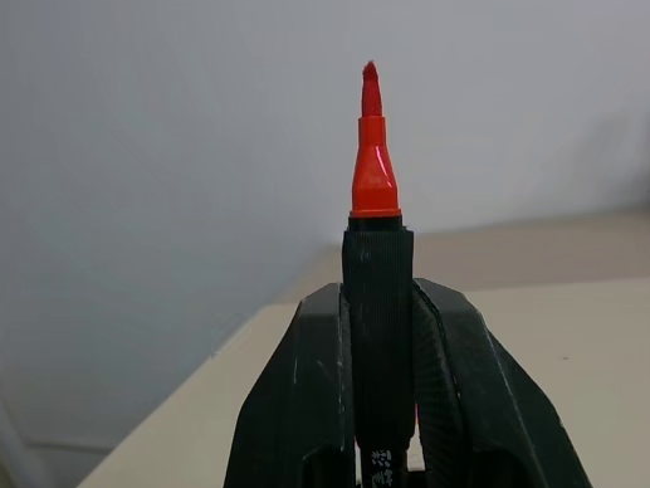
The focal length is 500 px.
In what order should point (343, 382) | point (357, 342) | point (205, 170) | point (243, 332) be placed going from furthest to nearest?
point (205, 170), point (243, 332), point (357, 342), point (343, 382)

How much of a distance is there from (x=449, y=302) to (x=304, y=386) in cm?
3.2

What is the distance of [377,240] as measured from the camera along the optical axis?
9.4 cm

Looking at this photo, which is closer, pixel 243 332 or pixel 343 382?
pixel 343 382

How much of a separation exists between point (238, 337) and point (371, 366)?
1.562ft

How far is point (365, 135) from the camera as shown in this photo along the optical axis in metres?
0.100

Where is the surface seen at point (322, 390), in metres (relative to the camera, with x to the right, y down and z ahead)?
(0.000, 0.020, 0.066)

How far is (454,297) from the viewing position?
87 millimetres

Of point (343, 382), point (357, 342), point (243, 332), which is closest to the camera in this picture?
point (343, 382)

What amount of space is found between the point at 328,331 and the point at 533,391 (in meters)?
0.031

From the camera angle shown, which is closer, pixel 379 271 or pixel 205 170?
pixel 379 271

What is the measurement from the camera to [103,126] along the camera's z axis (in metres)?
0.843

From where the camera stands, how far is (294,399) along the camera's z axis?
6.5 centimetres

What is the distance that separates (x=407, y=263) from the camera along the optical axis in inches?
3.67

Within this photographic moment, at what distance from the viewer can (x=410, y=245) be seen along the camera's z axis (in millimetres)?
94

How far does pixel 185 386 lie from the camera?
474 millimetres

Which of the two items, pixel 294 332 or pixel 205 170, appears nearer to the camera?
pixel 294 332

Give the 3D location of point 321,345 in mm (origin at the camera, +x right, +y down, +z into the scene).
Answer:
(-1, 15, 75)

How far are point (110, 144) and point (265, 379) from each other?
2.898ft

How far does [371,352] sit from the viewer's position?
0.299 feet

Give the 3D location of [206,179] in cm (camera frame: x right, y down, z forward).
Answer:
(-19.3, -10.6, 81.5)

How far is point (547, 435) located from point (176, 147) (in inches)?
32.31
